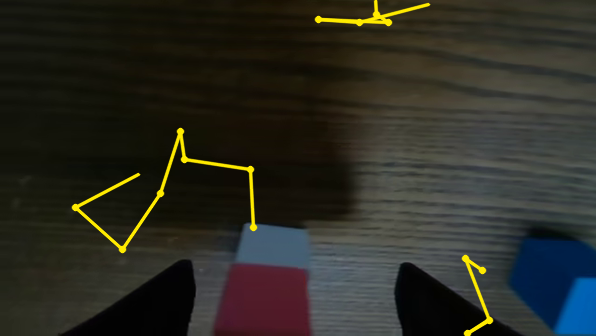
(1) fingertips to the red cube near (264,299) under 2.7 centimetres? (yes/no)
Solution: Yes
